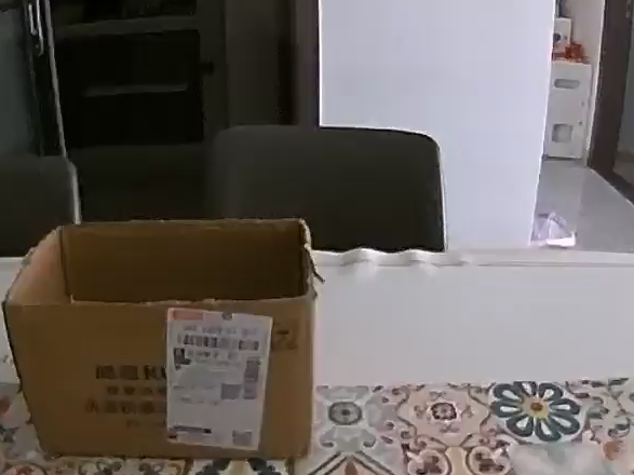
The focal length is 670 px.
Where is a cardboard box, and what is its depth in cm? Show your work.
Location: (112, 311)
Endpoints: (10, 341), (312, 338)
Span in pixels = √((312 − 10)² + (341 − 338)²) = 302 px
True span ≈ 23.1 cm
Depth = focal length × true span / span in pixels = 670 × 23.1 / 302 = 51.2 cm
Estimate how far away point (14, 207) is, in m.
0.944
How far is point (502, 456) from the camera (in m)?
0.538
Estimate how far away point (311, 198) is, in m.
1.033
